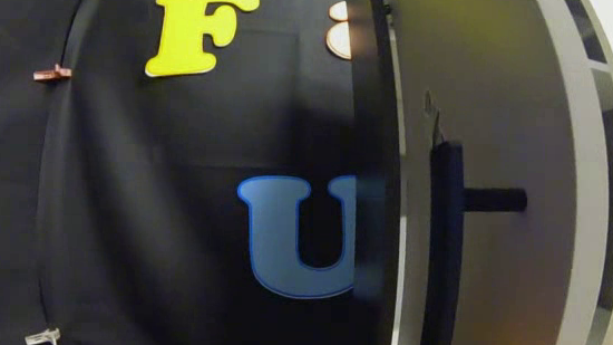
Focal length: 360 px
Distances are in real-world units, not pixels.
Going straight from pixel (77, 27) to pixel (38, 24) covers 5.2 inches.
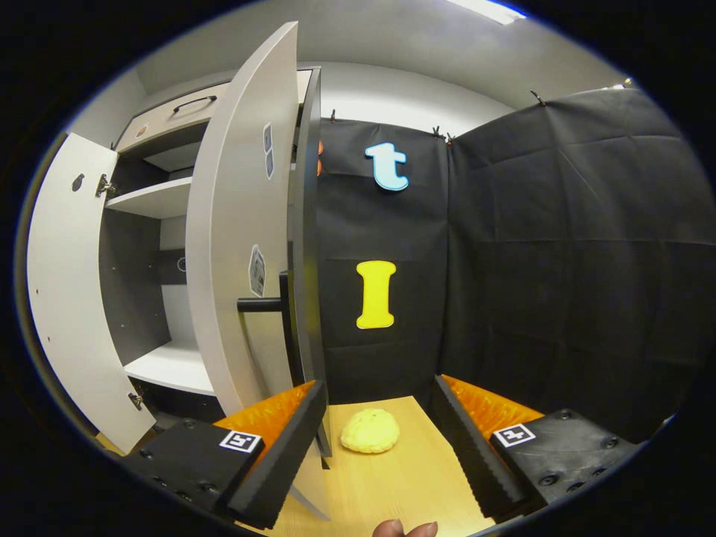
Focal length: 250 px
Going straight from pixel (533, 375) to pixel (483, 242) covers 24.1 inches.
